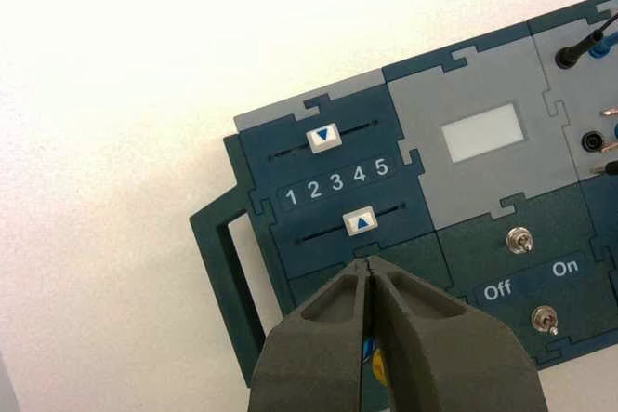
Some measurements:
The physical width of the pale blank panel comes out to 0.026 meters.
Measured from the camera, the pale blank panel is 0.262 meters away.
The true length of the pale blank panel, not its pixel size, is 0.049 meters.
